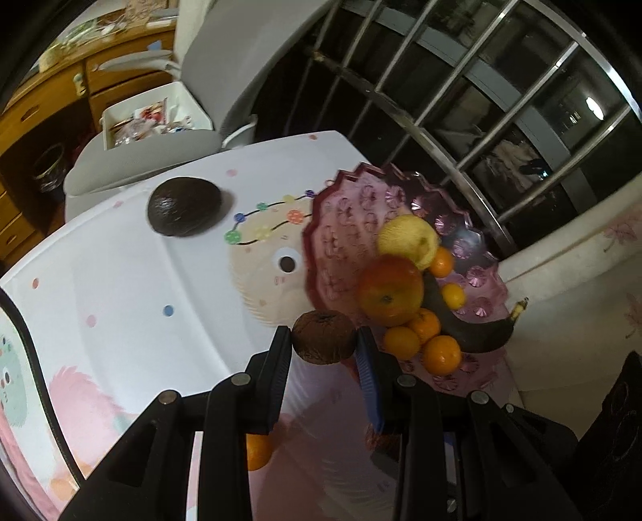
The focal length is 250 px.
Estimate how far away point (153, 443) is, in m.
0.04
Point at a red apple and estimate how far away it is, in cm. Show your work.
Position in the image: (390, 289)
Opposite edges: (381, 326), (398, 256)
Span in the image = √((398 - 381)² + (326 - 256)²) = 72 px
Physical span ≈ 6.8 cm
Depth = focal length × physical span / span in the image = 250 × 6.8 / 72 = 23.6 cm
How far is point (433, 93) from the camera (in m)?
0.33
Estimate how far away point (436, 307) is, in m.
0.26
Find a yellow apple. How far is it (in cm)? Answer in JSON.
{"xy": [409, 239], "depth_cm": 23.9}
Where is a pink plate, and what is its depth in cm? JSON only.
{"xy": [345, 225], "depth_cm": 25.3}
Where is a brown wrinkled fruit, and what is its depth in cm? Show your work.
Position in the image: (323, 339)
Opposite edges: (291, 337), (356, 337)
Span in the image = 356 - 291 = 65 px
Physical span ≈ 3.1 cm
Depth = focal length × physical span / span in the image = 250 × 3.1 / 65 = 11.9 cm
